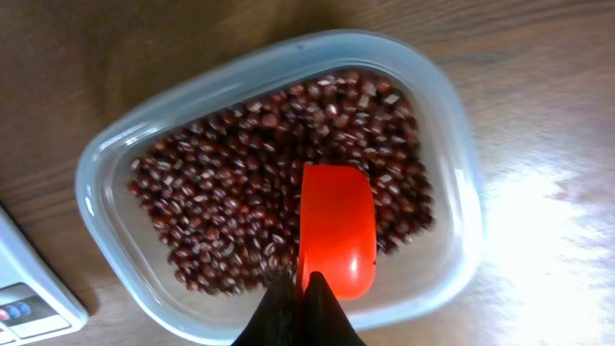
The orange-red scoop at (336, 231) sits 112mm from the camera.
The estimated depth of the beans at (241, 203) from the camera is 150mm.
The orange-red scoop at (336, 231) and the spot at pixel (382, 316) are 146mm apart.
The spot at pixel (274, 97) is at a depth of 132mm.
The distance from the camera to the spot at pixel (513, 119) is 164mm.
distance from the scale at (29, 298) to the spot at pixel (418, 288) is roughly 302mm
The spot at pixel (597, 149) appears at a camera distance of 162mm.
